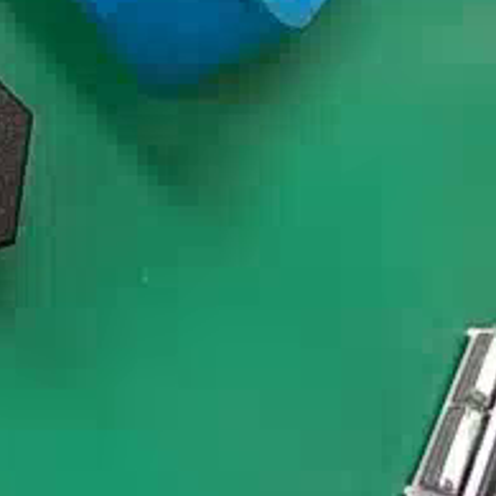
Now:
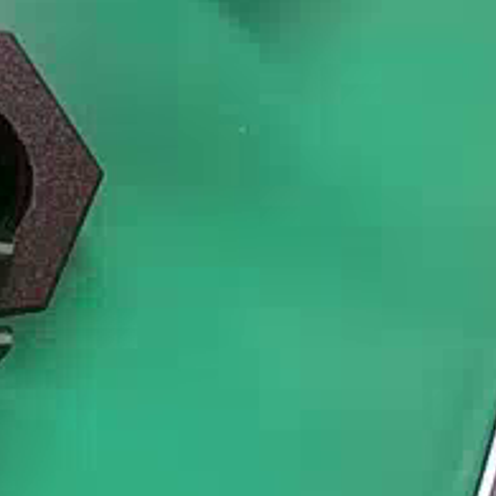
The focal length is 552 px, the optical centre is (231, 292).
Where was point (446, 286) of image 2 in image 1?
[339, 429]
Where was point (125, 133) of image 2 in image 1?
[22, 282]
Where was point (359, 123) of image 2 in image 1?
[266, 274]
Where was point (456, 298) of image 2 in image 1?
[348, 441]
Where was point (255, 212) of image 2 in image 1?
[148, 358]
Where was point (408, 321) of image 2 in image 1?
[295, 464]
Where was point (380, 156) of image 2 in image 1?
[284, 305]
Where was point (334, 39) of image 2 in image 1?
[250, 197]
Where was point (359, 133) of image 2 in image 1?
[265, 284]
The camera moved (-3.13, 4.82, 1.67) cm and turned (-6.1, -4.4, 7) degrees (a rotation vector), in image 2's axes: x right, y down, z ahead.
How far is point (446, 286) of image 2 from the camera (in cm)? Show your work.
Same point in image 1: (339, 429)
Lens distortion: small
With the camera's turn undone = (339, 429) rotated by (6.1, 4.4, -7) degrees = (394, 353)
Parallax in y = 353 - 286 = 67 px
Pixels from centre = 353 - 292 = 61 px
Depth = (focal length × move down - pixels from centre × move ahead) / parallax = (552 × 4.82 - 61 × 1.67) / 67 = (2660.64 - 101.87) / 67 = 2558.77 / 67 = 38.2 cm
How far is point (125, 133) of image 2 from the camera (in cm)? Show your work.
Same point in image 1: (22, 282)
Lens distortion: small
With the camera's turn undone = (22, 282) rotated by (6.1, 4.4, -7) degrees = (65, 247)
Parallax in y = 247 - 133 = 114 px
Pixels from centre = 247 - 292 = -45 px
Depth = (focal length × move down - pixels from centre × move ahead) / parallax = (552 × 4.82 - (-45) × 1.67) / 114 = (2660.64 - (-75.15)) / 114 = 2735.79 / 114 = 24.0 cm
